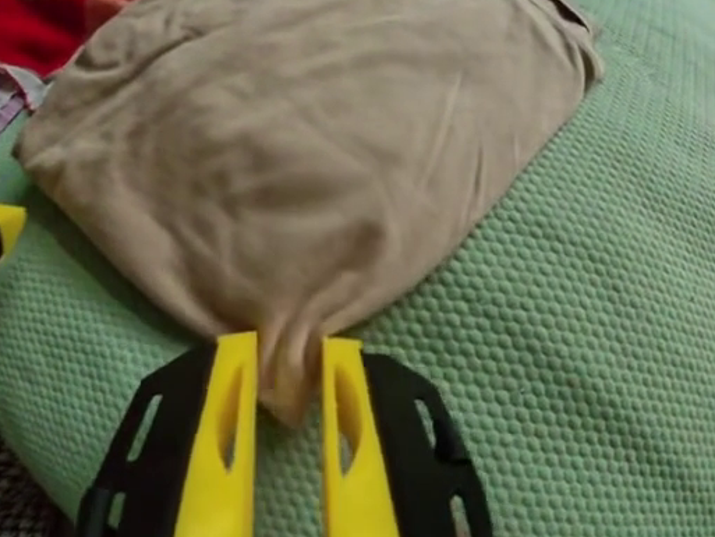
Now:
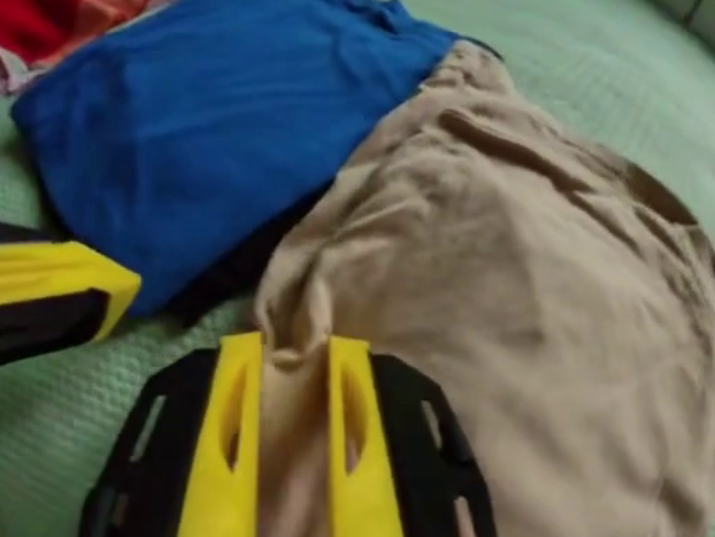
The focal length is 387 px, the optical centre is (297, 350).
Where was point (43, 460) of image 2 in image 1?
hidden
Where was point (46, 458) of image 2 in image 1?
hidden
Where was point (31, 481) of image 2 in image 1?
hidden
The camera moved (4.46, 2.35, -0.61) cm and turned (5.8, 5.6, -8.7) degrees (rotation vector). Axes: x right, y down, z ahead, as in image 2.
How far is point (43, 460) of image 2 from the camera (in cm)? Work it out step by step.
In image 1: hidden, so can't triangulate
Estimated depth: about 15.8 cm
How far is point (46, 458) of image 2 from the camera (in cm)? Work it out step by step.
In image 1: hidden, so can't triangulate
Estimated depth: about 15.8 cm
